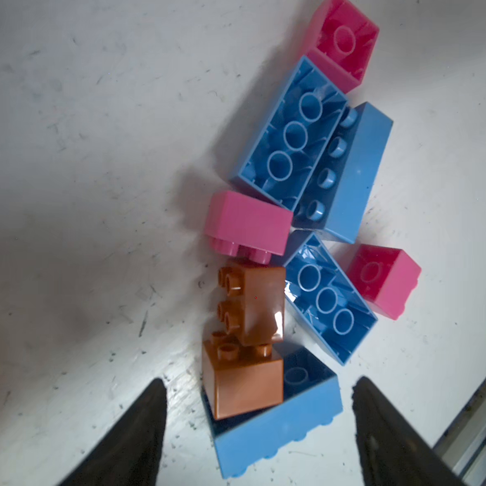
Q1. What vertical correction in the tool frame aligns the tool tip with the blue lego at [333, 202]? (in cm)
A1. up: 4 cm

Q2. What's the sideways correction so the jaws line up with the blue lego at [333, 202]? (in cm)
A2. right: 4 cm

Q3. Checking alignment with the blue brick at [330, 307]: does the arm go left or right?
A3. right

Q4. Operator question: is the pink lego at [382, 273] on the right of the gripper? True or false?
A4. true

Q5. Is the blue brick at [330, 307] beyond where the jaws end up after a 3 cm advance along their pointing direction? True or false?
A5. true

